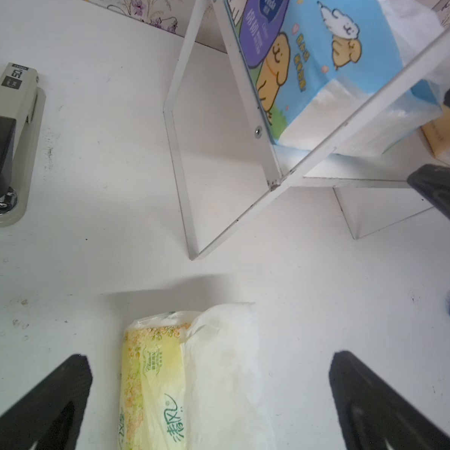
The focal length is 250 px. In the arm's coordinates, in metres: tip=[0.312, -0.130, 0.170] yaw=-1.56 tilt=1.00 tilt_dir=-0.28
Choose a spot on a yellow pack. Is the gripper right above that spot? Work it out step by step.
Yellow pack: at (156, 369)
Where the gripper would land: (148, 361)
Error right in the picture ≈ 0.007 m
Error up in the picture ≈ -0.005 m
Picture right, in the arm's axes = (cos(yaw), sin(yaw)) = (cos(-1.56), sin(-1.56)) = (0.011, -1.000)
Picture up, in the arm's axes = (-sin(yaw), cos(yaw)) = (1.000, 0.011)
Move = error right · picture right + error up · picture up = 0.007 · (0.011, -1.000) + (-0.005) · (1.000, 0.011) = (-0.005, -0.007) m
Goal = tip + move = (0.312, -0.130) + (-0.005, -0.007) = (0.307, -0.137) m
Distance to move = √((-0.005)² + (-0.007)²) = 0.009 m
Lined up (within 0.02 m)? 0.009 < 0.02, so yes
